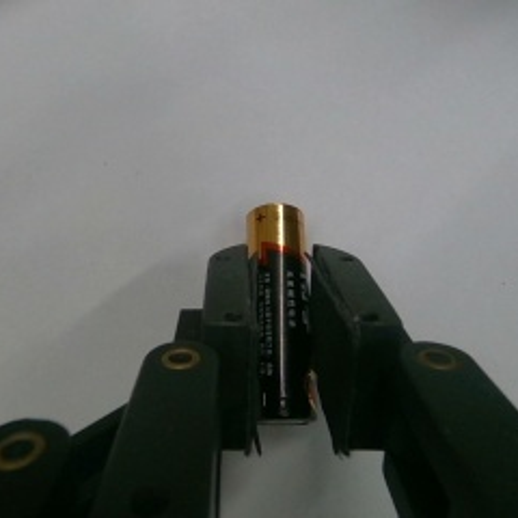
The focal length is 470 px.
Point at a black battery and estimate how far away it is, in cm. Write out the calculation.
Position in the image: (281, 324)
Opposite edges: (276, 203), (282, 421)
Apparent size = √((282 − 276)² + (421 − 203)²) = 218 px
Actual size ≈ 4.4 cm
Distance = focal length × actual size / apparent size = 470 × 4.4 / 218 = 9.5 cm
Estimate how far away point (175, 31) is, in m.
0.151
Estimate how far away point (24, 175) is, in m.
0.124
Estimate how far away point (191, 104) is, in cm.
14.0
